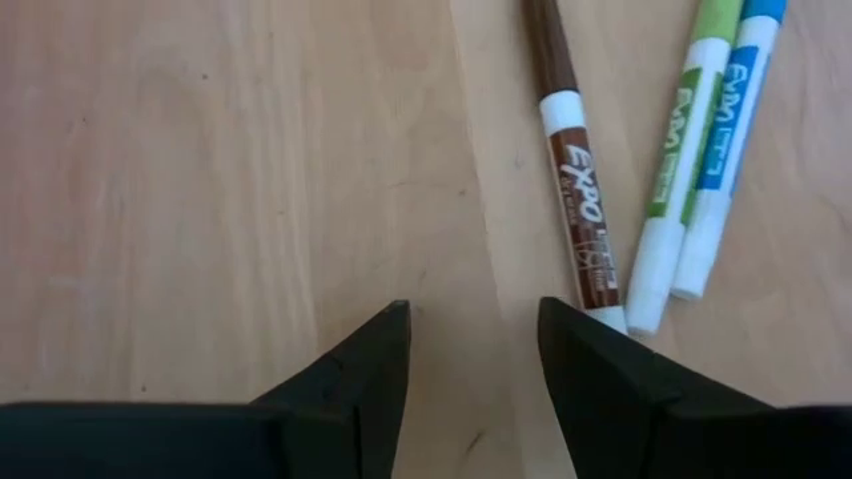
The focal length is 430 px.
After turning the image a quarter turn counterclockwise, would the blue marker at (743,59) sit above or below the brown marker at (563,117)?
above
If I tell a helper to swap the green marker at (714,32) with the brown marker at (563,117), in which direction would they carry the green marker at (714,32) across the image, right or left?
left
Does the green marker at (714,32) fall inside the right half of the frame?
yes
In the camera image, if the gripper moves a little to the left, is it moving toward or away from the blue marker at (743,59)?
away from
